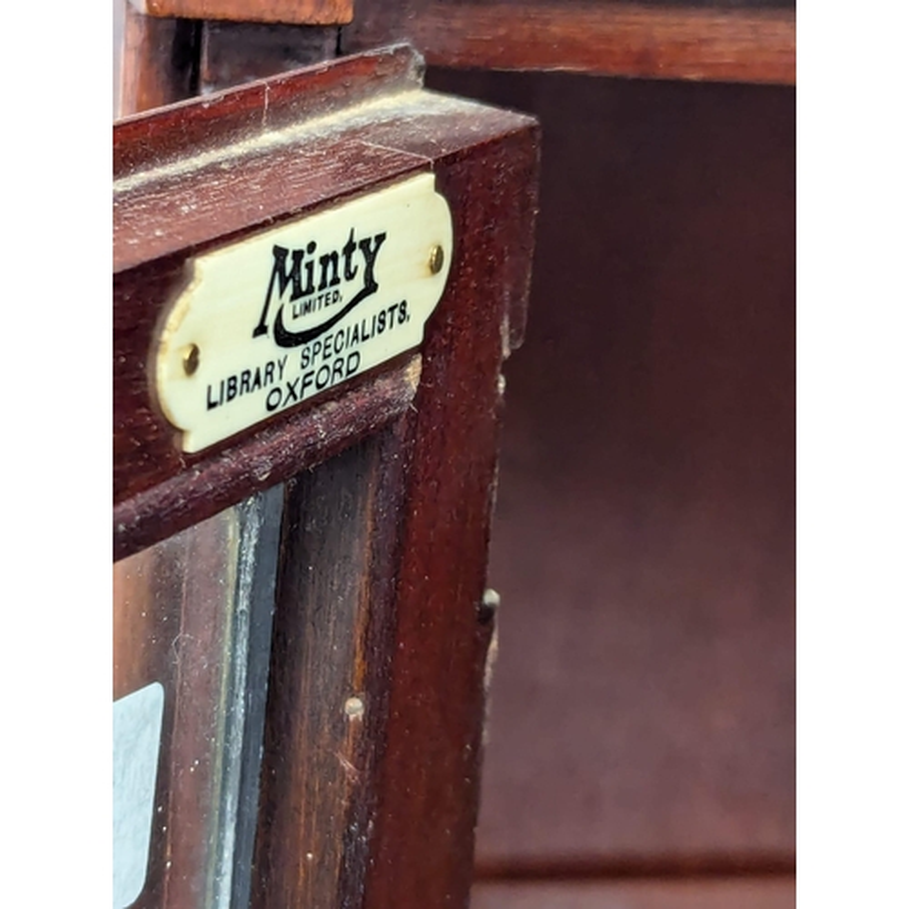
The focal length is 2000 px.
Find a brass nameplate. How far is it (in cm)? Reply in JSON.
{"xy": [300, 309], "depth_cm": 22.4}
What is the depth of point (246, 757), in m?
0.266
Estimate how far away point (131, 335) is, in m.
0.207
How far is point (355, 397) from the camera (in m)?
0.239
